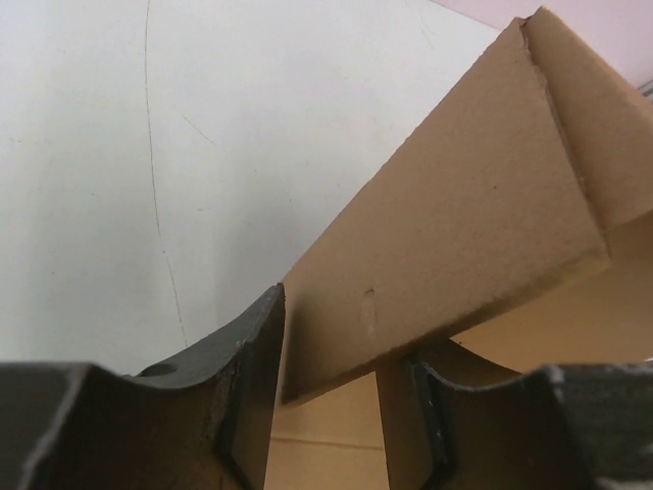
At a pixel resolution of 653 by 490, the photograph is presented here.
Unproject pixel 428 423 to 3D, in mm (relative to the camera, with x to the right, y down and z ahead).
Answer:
(15, 27, 61)

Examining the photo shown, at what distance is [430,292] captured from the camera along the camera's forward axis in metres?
0.089

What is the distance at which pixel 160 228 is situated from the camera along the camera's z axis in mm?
214

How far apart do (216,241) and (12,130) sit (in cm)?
11.3

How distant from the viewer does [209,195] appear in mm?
234

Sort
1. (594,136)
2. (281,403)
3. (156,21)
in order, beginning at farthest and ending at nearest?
1. (156,21)
2. (281,403)
3. (594,136)

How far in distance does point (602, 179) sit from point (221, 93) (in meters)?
0.247

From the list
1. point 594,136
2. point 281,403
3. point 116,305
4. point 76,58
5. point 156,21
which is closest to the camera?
point 594,136

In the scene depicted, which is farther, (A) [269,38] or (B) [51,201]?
(A) [269,38]

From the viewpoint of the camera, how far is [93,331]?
0.602 feet

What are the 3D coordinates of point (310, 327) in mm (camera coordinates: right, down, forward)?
(-7, 28, 141)

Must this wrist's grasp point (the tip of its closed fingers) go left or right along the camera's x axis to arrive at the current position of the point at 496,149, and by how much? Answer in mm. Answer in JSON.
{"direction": "right", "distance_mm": 37}

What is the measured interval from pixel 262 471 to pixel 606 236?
0.311 feet

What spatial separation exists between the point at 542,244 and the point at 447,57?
398mm

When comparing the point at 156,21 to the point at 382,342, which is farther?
the point at 156,21

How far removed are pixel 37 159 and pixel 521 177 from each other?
0.222m

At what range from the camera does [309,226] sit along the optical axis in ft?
0.847

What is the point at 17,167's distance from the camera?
0.192 m

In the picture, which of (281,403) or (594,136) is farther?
(281,403)

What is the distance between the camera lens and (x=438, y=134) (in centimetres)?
10.4

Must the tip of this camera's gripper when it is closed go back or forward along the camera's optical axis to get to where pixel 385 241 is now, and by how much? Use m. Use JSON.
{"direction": "back", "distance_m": 0.038}

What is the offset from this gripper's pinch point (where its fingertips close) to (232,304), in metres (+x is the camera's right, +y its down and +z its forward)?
(-0.052, 0.013, 0.068)

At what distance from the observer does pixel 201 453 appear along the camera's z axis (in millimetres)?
62

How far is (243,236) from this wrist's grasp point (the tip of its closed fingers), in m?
0.102

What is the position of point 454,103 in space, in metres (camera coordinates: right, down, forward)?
(0.032, -0.037, 0.101)

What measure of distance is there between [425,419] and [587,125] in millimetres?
57

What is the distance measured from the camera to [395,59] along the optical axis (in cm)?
36.3
